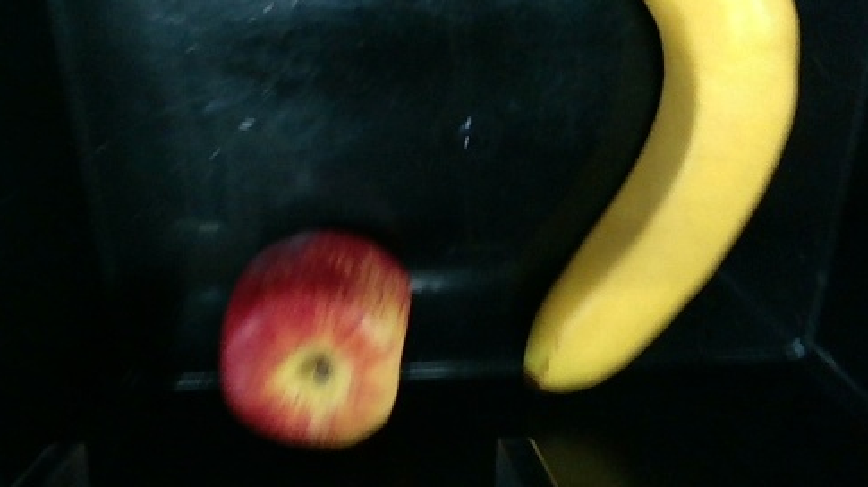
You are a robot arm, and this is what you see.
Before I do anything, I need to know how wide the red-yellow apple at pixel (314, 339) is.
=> I'd estimate 62 millimeters.
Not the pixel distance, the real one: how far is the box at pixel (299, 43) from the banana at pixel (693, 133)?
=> My estimate is 140 millimeters.
